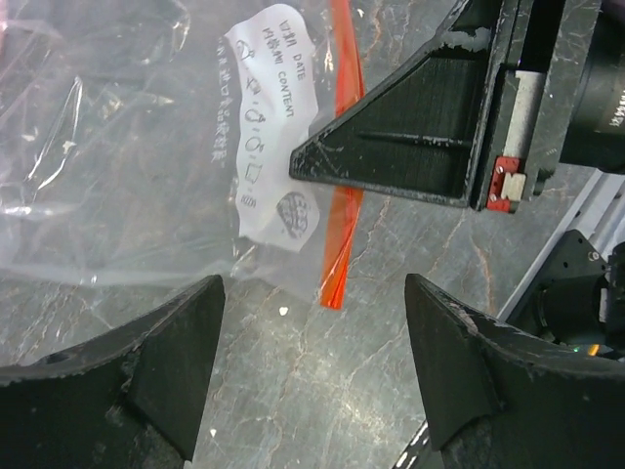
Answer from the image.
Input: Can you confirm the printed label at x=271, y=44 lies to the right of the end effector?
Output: No.
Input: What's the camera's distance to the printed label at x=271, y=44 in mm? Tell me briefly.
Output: The depth of the printed label at x=271, y=44 is 191 millimeters.
